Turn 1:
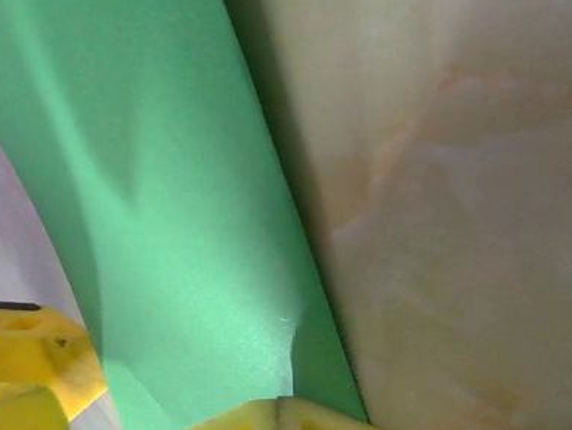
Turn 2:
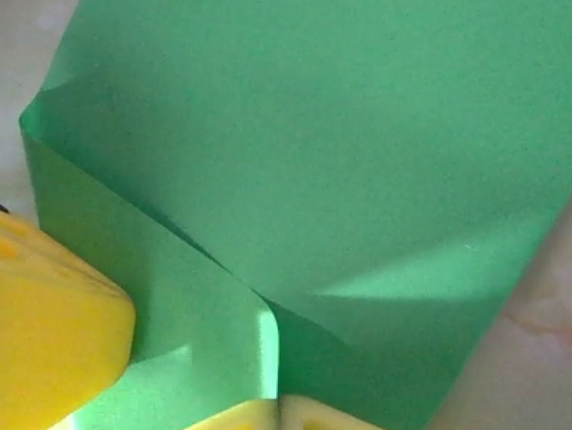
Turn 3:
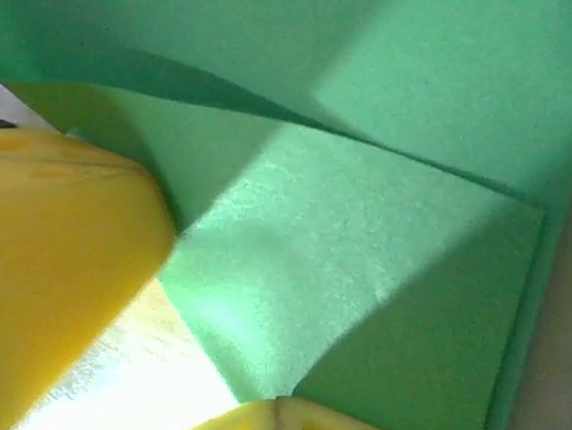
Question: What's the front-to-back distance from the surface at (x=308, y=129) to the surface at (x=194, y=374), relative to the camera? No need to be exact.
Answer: Approximately 4 cm

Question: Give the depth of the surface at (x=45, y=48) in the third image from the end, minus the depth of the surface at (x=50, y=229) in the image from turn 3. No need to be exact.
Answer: 3 cm

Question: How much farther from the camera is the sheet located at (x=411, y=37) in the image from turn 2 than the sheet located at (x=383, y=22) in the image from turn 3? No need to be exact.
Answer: 3 cm

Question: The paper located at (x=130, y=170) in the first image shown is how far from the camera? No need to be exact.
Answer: Approximately 10 cm

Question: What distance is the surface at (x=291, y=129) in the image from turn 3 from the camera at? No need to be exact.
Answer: Approximately 7 cm

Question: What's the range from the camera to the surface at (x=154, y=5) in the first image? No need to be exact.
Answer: Approximately 8 cm

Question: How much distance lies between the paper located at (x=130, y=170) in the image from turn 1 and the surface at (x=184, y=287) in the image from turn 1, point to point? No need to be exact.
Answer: Approximately 2 cm

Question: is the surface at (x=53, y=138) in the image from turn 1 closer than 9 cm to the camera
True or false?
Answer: False

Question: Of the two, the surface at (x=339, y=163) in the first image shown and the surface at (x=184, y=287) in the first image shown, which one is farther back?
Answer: The surface at (x=184, y=287) in the first image shown

